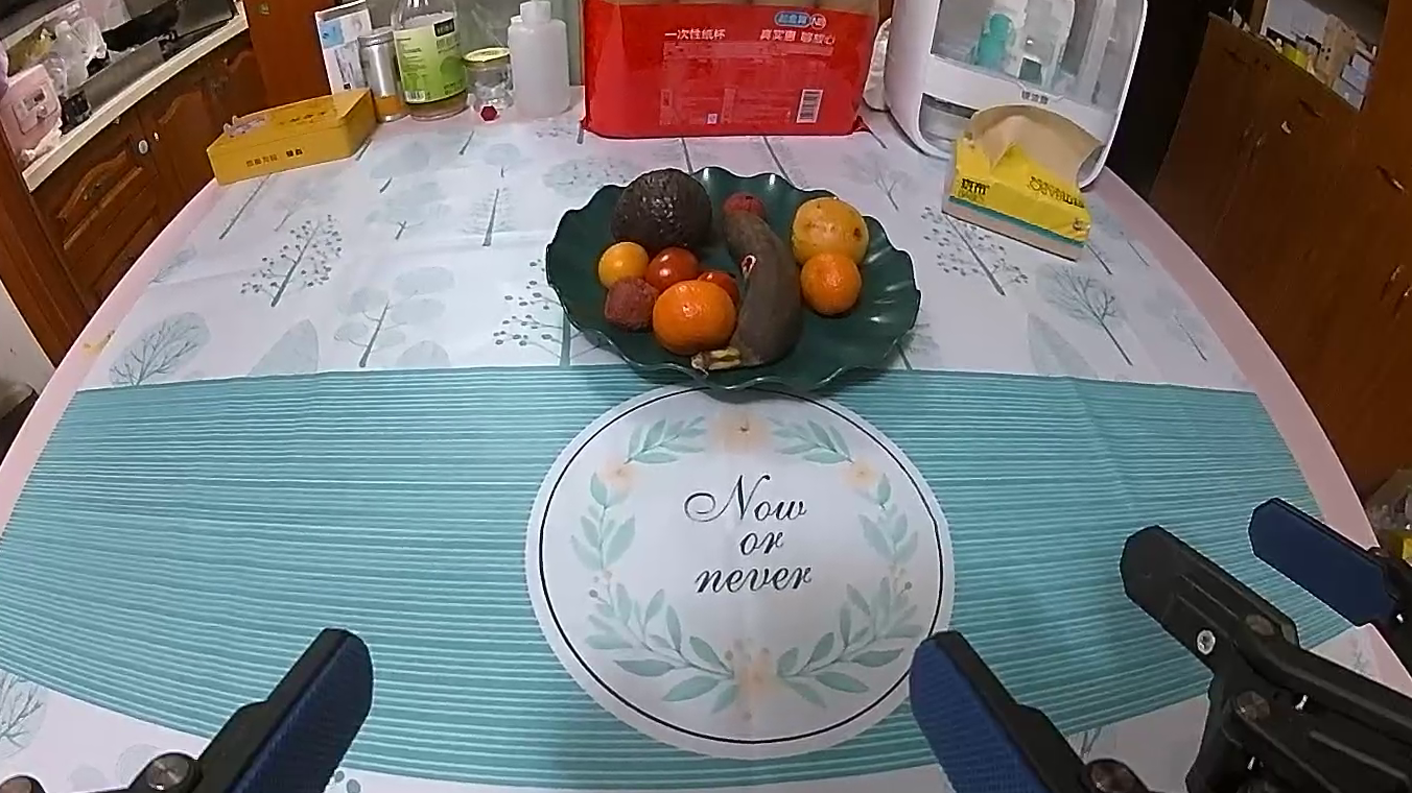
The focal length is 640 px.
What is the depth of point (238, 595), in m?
0.268
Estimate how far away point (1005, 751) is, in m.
0.072
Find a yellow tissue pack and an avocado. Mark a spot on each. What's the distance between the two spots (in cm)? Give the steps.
Yellow tissue pack: at (1016, 164), depth ≈ 44.1 cm
Avocado: at (663, 207), depth ≈ 37.8 cm
Offset across the image ≈ 32.6 cm
Depth offset = 44.1 - 37.8 = 6.3 cm
Straight-line distance = √(offset across the image² + depth offset²) = √(32.6² + 6.3²) = 33.2 cm
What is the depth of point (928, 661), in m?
0.101
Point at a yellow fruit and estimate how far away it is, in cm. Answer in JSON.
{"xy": [825, 225], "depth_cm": 38.0}
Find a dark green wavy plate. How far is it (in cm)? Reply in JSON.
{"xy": [860, 338], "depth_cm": 36.3}
